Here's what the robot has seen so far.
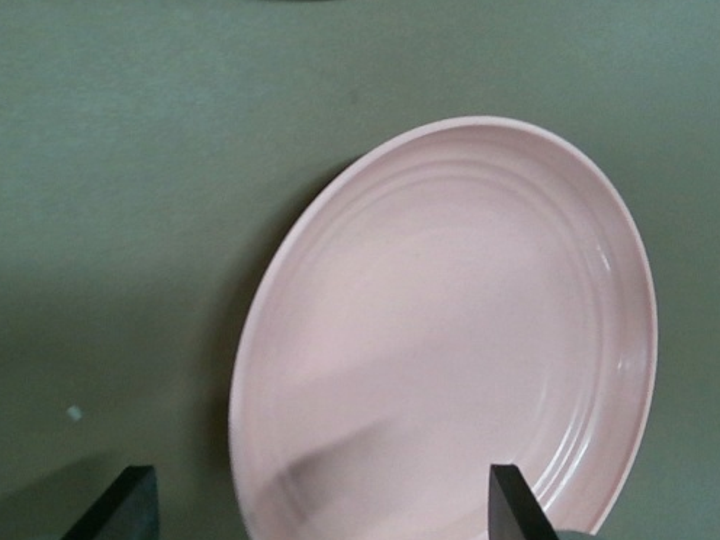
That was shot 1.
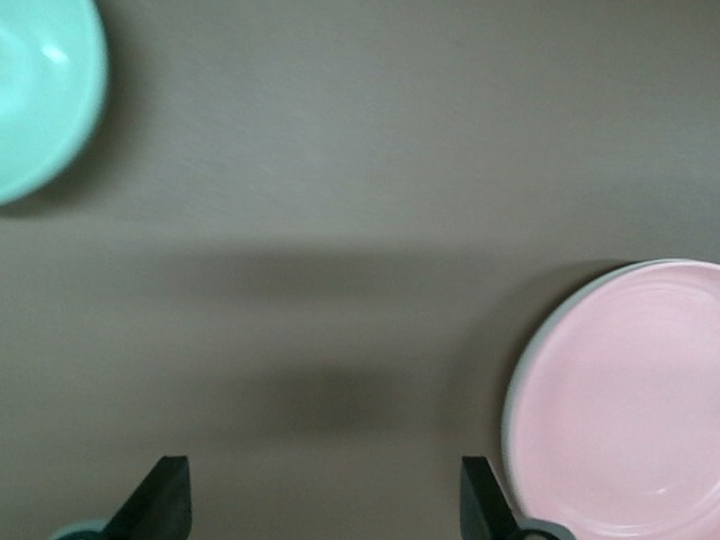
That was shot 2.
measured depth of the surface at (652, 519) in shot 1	12 inches
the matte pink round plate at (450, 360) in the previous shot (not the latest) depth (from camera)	9 inches
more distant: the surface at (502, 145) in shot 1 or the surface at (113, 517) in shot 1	the surface at (502, 145) in shot 1
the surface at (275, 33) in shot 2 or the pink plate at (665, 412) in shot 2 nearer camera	the surface at (275, 33) in shot 2
